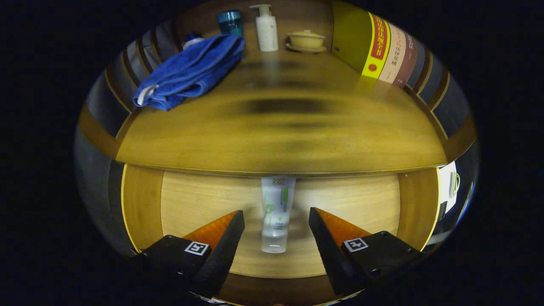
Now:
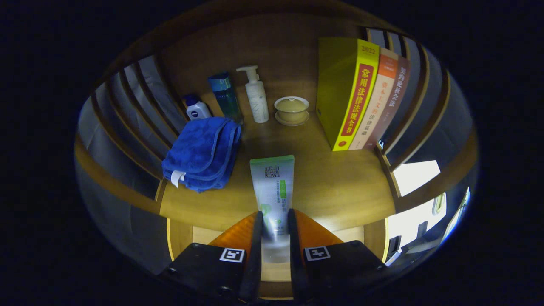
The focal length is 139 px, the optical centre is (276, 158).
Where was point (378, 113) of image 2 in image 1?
moved
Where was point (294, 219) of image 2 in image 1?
on the gripper
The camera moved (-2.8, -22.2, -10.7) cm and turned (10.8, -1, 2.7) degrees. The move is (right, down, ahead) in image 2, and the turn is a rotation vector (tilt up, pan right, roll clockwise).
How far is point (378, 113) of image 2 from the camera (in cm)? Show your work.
In image 1: it moved, so can't triangulate
Depth ≈ 18.7 cm
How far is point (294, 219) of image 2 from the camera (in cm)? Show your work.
In image 1: it moves with the camera, so can't triangulate
Depth ≈ 11.7 cm
